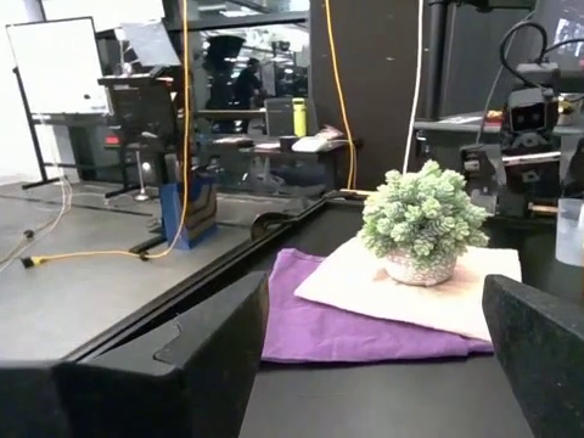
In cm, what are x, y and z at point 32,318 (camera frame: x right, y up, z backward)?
(-142.4, -54.8, -229.8)

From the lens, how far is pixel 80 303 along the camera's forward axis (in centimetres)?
240.0

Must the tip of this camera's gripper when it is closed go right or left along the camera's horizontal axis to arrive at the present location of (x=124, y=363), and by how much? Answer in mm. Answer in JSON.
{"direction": "left", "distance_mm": 46}

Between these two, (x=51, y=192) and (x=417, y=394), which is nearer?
(x=417, y=394)

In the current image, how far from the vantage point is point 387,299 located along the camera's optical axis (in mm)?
442

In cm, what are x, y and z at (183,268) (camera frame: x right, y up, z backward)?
(-73.6, -33.8, -277.7)

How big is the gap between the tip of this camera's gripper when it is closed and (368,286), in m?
0.378

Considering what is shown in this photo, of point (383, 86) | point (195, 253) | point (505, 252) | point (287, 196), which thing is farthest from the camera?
point (287, 196)

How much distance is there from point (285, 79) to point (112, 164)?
2.374 metres

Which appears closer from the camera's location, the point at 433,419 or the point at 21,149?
the point at 433,419

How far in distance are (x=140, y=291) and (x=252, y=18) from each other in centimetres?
237.6

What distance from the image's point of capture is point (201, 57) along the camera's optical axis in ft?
12.147

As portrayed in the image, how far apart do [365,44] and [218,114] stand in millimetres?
1623

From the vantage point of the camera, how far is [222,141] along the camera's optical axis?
8.308 feet

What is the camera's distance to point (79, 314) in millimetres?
2281

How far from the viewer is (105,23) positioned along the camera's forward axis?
3641 mm

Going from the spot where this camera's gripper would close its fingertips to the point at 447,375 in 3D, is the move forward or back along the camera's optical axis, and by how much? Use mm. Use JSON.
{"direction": "forward", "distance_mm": 226}

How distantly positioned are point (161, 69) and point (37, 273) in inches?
64.85

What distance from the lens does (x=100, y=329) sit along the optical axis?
2.126m

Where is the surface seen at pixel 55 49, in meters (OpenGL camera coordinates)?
(-2.141, 1.546, -3.802)

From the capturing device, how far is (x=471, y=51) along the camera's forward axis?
132.2cm

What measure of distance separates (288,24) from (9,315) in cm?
279.7

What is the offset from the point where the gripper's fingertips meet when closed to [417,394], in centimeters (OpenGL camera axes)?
(8.4, -12.6, -20.8)

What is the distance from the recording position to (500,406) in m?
0.296

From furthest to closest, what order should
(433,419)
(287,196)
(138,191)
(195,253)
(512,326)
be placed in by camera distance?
1. (138,191)
2. (287,196)
3. (195,253)
4. (433,419)
5. (512,326)

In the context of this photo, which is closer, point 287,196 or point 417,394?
point 417,394

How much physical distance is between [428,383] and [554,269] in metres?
0.312
